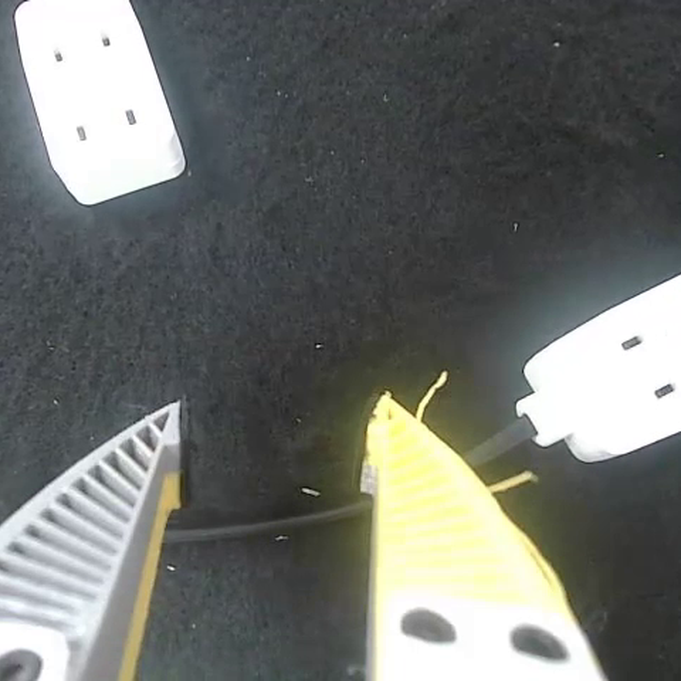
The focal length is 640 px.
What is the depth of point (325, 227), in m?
0.167
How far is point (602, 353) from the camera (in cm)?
13.2
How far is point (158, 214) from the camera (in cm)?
16.7
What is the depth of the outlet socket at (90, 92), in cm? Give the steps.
Physical span ~ 2.9 cm
Endpoints: (36, 110), (155, 72)
Span in the image = sqrt((155 - 36)**2 + (110 - 72)**2) = 125 px
Depth = focal length * physical span / span in the image = 640 * 2.9 / 125 = 14.8 cm
